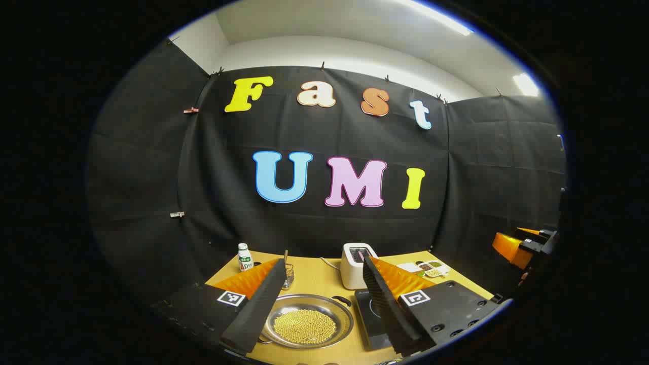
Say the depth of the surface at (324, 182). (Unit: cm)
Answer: approximately 92.4 centimetres
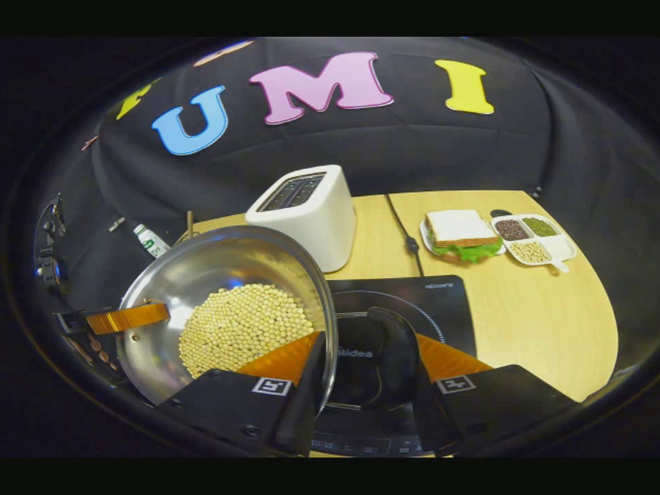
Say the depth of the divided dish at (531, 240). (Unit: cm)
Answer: approximately 25.0 centimetres
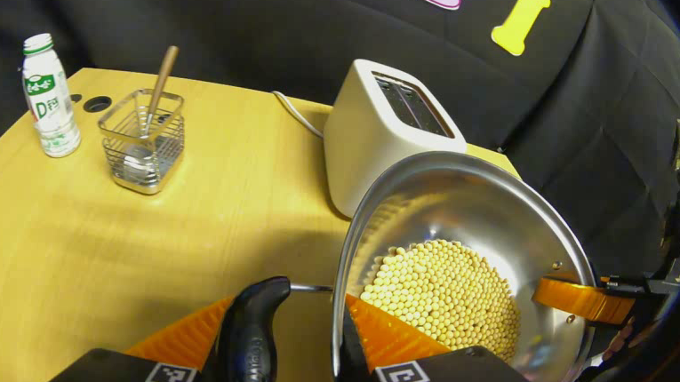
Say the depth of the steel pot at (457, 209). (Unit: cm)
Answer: approximately 24.6 centimetres
